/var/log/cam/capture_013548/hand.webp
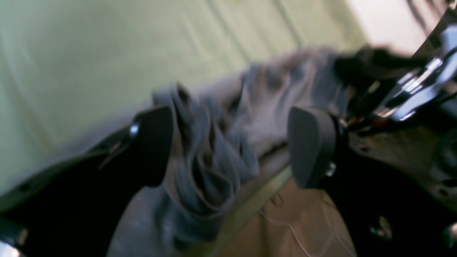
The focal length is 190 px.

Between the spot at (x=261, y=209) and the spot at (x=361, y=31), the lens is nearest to the spot at (x=261, y=209).
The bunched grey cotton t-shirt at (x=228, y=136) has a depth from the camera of 0.201 metres.
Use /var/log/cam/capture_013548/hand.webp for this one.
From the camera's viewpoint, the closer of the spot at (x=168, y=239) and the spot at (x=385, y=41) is the spot at (x=168, y=239).
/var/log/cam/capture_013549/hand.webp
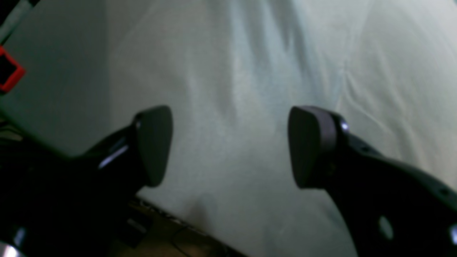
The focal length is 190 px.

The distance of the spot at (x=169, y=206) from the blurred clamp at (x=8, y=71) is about 0.197 metres.
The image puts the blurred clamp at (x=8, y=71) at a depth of 0.177 metres.
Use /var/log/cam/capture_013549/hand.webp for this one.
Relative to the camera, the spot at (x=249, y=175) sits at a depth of 0.197 metres.
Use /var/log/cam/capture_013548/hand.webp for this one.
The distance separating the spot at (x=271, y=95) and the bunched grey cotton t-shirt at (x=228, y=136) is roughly 0.079 metres.
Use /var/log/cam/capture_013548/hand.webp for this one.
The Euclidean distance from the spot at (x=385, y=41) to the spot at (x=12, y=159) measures 0.582 metres.
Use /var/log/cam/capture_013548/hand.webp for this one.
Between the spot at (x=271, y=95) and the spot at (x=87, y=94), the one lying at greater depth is the spot at (x=271, y=95).
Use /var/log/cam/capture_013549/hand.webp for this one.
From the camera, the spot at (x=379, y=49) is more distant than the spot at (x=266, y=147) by 0.058 metres.
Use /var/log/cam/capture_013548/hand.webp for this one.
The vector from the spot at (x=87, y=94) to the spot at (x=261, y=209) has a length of 0.200 metres.
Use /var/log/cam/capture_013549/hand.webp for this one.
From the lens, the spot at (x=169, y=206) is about 0.178 metres away.
